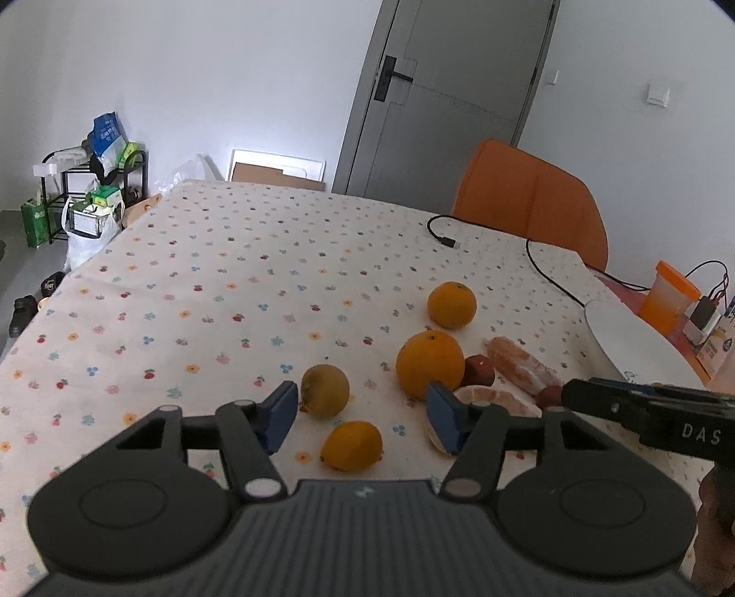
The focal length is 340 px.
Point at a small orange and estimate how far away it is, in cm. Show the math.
Location: (453, 303)
Edge pixels: (427, 305), (476, 305)
Span in pixels = 476 - 427 = 49 px
True span ~ 3.9 cm
Depth = focal length * true span / span in pixels = 340 * 3.9 / 49 = 27.1 cm
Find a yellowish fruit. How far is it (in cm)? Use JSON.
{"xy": [353, 446], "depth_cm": 14.4}
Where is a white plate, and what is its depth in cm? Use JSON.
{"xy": [631, 349], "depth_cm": 30.8}
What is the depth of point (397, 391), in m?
0.201
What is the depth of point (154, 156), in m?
1.384
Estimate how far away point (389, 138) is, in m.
1.509
